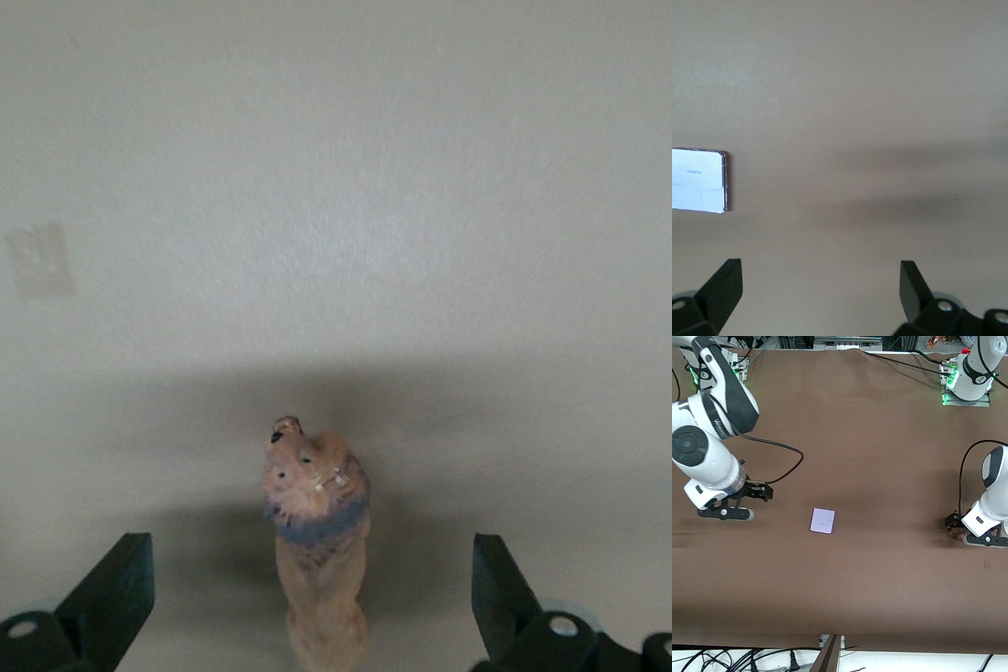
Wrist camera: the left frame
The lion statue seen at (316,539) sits 5 millimeters from the gripper's fingertips.
